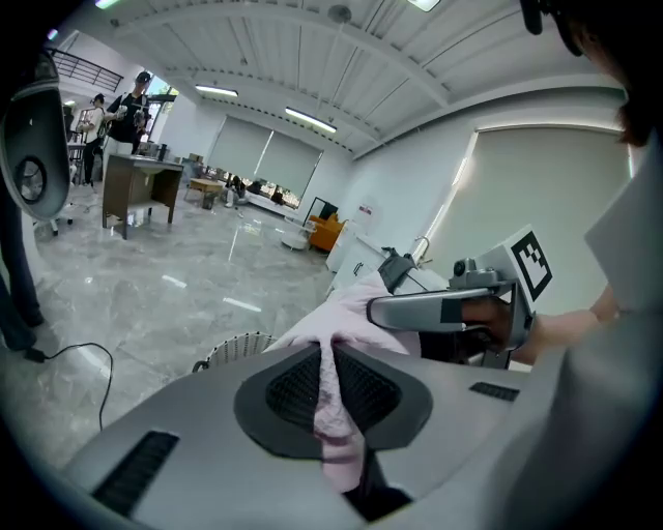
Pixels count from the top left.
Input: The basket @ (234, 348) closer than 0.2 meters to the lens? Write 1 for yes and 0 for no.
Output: 0
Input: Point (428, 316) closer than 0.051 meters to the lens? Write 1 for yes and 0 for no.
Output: 0
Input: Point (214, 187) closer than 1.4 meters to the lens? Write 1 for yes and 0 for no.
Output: 0
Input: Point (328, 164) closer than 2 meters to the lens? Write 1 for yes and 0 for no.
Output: 0
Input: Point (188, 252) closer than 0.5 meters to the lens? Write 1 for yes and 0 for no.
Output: 0
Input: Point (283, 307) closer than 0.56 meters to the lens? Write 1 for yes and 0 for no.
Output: 0
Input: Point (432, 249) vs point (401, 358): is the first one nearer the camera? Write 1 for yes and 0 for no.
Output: 0
